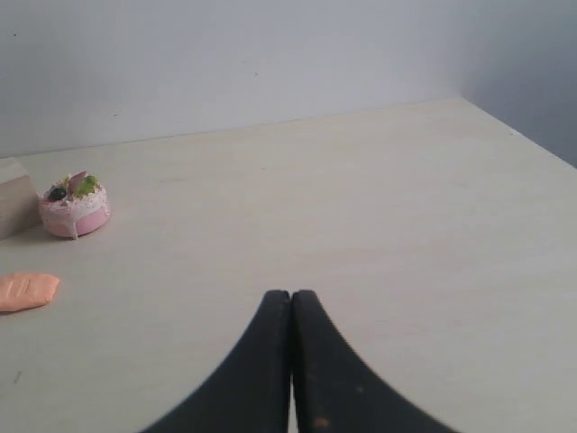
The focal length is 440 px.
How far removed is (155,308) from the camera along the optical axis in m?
0.372

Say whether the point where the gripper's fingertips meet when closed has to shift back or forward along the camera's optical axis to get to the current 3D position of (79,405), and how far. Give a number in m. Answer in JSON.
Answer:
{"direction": "forward", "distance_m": 0.181}

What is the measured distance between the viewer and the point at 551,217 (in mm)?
450

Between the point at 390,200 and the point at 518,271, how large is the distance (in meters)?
0.146

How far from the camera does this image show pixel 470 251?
1.354ft

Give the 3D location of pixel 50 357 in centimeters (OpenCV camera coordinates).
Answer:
(-17.7, 11.8, 33.6)

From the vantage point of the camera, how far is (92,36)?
58.5 cm

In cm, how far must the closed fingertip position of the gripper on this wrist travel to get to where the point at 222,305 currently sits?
26.3

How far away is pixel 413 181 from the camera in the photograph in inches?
20.53

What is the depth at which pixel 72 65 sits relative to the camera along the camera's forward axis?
600mm

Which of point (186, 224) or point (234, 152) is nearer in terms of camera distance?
point (186, 224)

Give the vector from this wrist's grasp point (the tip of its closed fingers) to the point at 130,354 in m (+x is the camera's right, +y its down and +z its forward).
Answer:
(-0.119, 0.082, 0.215)

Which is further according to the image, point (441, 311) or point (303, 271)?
point (303, 271)

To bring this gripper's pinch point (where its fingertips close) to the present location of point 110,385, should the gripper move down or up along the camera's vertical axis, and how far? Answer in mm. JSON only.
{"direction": "down", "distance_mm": 96}

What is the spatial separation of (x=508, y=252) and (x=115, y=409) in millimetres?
347

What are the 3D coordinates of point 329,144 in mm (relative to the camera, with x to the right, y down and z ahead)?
(59, -76, 615)

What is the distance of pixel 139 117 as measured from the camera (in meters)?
0.654

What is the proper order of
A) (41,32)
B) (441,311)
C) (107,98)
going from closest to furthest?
(441,311)
(41,32)
(107,98)

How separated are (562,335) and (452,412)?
11.3cm

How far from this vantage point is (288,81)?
0.664m

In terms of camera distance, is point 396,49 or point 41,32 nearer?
point 41,32

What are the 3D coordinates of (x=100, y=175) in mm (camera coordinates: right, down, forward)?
(-242, -31, 580)

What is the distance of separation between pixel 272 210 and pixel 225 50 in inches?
10.58

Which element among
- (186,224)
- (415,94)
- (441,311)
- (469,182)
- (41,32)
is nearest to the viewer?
(441,311)

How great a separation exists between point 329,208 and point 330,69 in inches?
10.83

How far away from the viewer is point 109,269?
1.373 feet

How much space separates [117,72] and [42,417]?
456 mm
